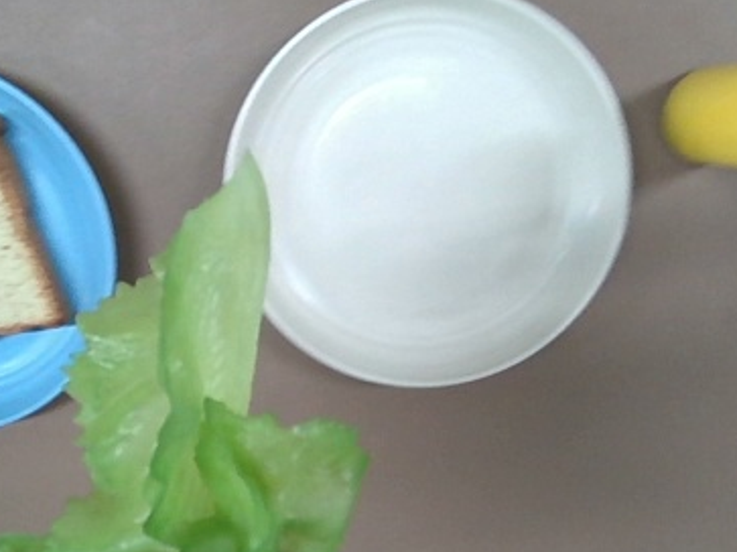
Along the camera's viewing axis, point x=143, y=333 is 6.5 in out.
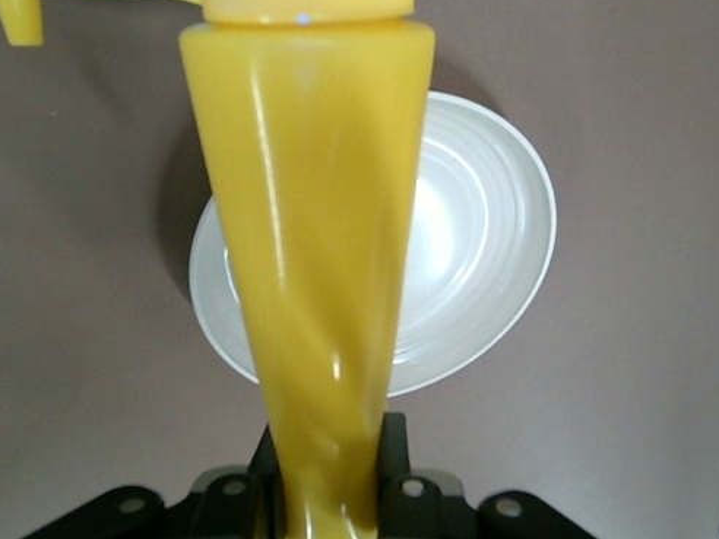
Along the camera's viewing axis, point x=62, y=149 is 10.1 in out.
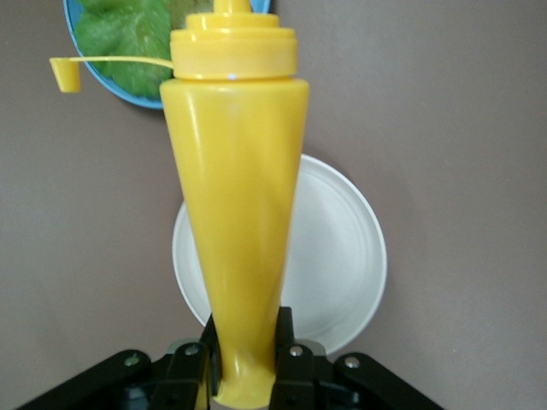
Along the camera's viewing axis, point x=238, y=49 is 3.2 in out.
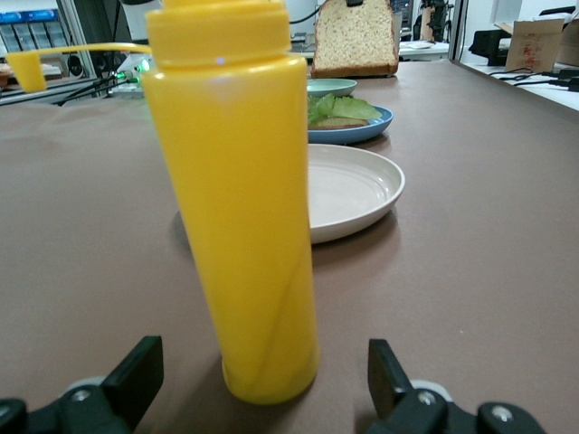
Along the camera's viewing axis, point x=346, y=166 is 14.4 in out.
